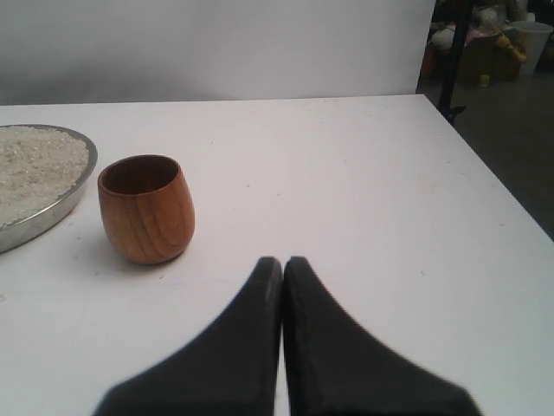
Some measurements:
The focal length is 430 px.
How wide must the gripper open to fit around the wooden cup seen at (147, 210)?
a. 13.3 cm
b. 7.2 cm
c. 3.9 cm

b.

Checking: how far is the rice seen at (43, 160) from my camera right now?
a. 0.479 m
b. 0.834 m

a.

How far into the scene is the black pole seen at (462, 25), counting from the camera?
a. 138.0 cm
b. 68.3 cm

b.

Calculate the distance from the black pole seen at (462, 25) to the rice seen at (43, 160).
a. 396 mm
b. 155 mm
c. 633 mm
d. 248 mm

c.

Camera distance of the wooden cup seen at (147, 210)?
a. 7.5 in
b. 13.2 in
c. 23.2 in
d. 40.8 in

b.

